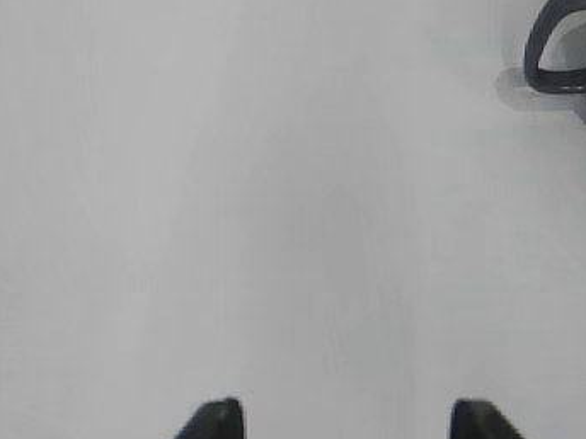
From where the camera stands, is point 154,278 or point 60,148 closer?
point 154,278

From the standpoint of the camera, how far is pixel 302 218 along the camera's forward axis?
0.39m

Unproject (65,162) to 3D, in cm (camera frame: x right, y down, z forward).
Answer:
(-11.5, -2.9, 42.9)

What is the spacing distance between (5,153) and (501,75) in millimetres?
260

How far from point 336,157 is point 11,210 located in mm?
159

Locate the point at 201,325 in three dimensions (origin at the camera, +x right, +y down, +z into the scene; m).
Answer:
(-0.038, 0.044, 0.350)

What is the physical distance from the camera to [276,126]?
43.1cm

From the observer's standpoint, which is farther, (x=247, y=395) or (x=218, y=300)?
(x=218, y=300)

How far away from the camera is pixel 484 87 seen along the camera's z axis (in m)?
0.44

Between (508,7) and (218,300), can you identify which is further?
(508,7)

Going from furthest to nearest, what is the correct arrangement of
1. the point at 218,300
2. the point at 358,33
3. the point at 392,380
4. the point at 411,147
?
the point at 358,33
the point at 411,147
the point at 218,300
the point at 392,380

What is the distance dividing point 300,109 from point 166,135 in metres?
0.07

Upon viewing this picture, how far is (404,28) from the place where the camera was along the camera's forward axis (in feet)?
1.57

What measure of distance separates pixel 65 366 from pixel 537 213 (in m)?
0.21

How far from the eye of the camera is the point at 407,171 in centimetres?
40.0

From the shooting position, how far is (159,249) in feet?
1.25

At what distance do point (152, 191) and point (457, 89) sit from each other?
6.52 inches

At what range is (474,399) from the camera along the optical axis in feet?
1.03

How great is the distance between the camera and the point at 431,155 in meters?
0.41

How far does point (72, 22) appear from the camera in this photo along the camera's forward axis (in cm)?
51.4

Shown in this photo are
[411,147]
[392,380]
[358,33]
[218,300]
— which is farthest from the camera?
[358,33]

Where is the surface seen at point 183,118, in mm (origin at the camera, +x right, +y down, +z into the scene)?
(-58, -53, 443)

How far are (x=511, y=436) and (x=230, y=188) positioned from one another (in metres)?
0.31
